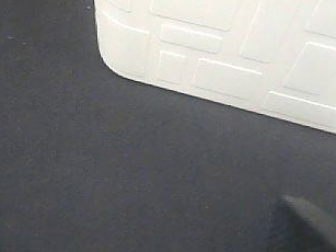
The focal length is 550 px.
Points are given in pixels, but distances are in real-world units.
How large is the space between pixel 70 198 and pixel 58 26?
14.3 cm

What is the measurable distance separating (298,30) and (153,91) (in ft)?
0.398

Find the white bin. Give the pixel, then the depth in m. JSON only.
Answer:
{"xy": [265, 14], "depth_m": 0.304}

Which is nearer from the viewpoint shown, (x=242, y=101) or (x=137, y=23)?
(x=137, y=23)

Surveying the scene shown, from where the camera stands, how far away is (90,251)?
333 mm

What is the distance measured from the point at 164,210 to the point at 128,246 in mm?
33

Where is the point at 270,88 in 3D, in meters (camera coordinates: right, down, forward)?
(0.066, -0.025, 0.363)

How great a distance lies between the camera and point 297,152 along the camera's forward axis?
0.385 meters

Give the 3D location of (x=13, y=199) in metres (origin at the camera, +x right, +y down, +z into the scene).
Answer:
(-0.098, 0.047, 0.342)

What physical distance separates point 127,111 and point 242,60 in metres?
0.089

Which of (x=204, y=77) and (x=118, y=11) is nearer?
(x=118, y=11)

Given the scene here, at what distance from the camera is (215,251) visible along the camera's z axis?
34.4 cm

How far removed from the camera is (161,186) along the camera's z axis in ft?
1.179

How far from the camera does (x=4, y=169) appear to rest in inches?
13.85

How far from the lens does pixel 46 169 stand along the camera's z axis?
35.5cm

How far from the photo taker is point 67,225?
0.339m

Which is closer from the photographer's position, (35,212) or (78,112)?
(35,212)

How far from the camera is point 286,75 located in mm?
347
